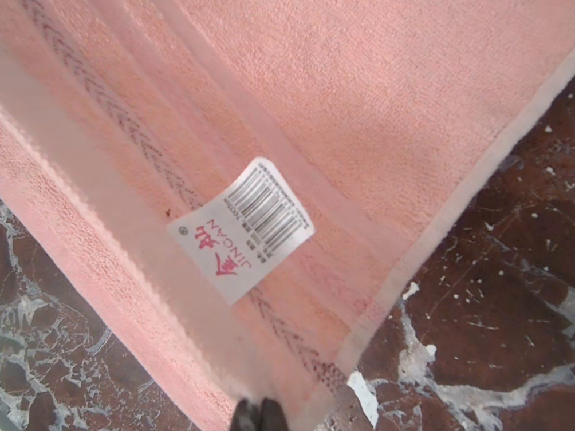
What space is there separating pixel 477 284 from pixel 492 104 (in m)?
0.085

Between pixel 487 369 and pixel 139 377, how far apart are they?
19.5 centimetres

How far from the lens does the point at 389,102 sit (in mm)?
198

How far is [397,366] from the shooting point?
0.215 meters

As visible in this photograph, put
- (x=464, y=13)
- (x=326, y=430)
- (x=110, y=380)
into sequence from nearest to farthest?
(x=464, y=13)
(x=326, y=430)
(x=110, y=380)

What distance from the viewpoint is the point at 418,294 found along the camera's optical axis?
0.213m

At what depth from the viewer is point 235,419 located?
0.086 m

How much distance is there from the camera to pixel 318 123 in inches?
7.83

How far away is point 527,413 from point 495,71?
0.158 metres

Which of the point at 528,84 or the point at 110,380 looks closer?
the point at 528,84

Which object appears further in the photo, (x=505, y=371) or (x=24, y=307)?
(x=24, y=307)

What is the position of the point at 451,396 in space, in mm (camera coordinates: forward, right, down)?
(211, 82, 86)

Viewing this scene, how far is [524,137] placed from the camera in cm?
20.5

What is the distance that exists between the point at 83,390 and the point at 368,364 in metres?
0.179

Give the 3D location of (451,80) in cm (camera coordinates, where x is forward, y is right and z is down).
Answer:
(19.8, 8.0, -6.3)

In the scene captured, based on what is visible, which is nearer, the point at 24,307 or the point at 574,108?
the point at 574,108

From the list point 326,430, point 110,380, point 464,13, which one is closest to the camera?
point 464,13

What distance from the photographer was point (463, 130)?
0.201 metres

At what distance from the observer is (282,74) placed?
0.637 ft

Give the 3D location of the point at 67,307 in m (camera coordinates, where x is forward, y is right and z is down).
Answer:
(0.247, -0.146, 0.057)

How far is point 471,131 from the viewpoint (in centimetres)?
20.1

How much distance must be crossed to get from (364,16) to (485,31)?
5.9 centimetres

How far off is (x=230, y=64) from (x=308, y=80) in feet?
0.134
